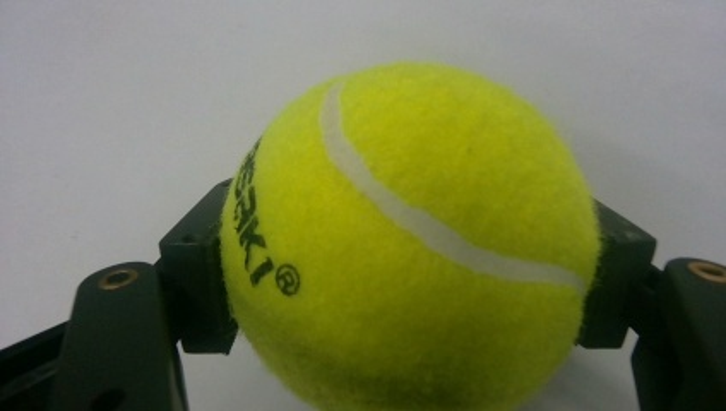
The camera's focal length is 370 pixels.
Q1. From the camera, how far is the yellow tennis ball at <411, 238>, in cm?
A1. 5.4 cm, roughly.

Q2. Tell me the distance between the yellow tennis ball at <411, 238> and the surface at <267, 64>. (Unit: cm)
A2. approx 14.3 cm

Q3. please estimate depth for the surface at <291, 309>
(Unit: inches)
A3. Its depth is about 2.2 in.

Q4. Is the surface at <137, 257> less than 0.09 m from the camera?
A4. no

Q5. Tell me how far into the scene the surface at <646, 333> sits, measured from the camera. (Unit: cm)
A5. The camera is 6.9 cm from the surface at <646, 333>.

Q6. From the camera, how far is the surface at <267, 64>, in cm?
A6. Roughly 16.9 cm from the viewpoint.

